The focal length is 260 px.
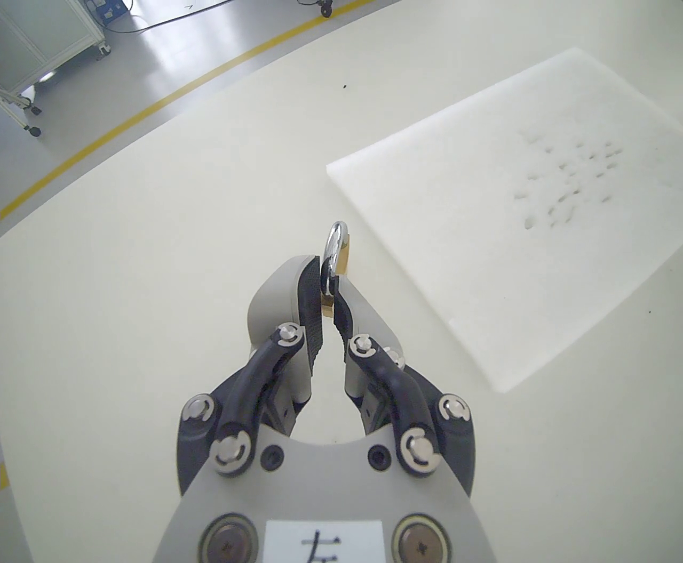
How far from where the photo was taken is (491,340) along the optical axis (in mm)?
156

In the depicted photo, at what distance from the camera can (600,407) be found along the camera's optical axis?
0.138 m

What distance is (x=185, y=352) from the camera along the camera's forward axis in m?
0.176

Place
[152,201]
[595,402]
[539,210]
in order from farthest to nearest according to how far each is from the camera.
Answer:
[152,201] > [539,210] > [595,402]

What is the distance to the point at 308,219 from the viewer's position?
7.81 inches

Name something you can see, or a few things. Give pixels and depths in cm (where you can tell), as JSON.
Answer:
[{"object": "white table", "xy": [160, 240], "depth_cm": 21.0}, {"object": "silver shackle", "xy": [336, 246]}]

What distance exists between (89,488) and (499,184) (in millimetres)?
362

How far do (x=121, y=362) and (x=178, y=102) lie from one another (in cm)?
189.2

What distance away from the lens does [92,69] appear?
1776 millimetres

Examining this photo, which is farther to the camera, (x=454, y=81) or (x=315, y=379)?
(x=454, y=81)

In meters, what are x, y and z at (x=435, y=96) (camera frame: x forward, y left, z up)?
(0.228, -0.096, 0.171)

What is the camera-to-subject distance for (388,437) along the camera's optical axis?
64 mm

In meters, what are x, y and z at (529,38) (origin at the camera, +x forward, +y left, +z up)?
(0.241, -0.209, 0.258)

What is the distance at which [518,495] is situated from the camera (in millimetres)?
130

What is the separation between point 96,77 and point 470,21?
2721 millimetres

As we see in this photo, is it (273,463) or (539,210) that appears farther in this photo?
(539,210)

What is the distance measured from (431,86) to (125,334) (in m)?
0.340

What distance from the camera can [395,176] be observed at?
0.200m
